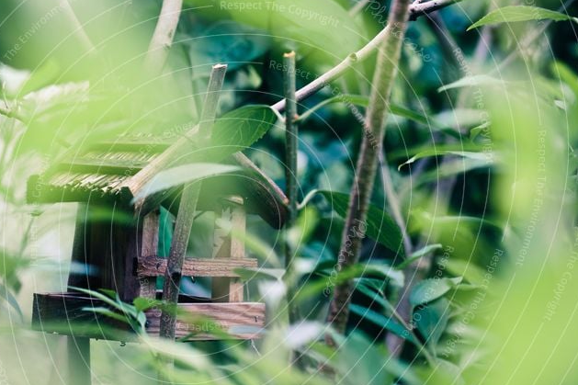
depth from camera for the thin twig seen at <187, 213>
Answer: approx. 1.176 m
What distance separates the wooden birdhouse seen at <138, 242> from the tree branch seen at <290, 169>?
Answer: approx. 0.251 m
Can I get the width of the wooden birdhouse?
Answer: approx. 0.276 m
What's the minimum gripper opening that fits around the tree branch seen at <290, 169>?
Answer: approx. 0.011 m
